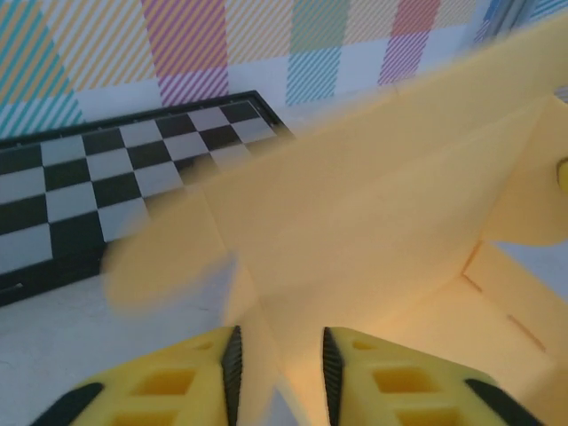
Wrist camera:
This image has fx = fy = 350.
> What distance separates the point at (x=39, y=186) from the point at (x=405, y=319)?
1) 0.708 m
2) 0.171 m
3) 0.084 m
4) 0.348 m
4
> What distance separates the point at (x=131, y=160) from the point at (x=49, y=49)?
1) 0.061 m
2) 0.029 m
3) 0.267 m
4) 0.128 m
4
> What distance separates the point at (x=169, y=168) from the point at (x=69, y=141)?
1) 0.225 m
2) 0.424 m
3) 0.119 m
3
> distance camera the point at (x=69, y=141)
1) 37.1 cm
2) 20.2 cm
1
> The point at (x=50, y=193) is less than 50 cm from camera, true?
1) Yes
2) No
1
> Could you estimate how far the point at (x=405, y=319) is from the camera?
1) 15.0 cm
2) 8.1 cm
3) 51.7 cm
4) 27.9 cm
4
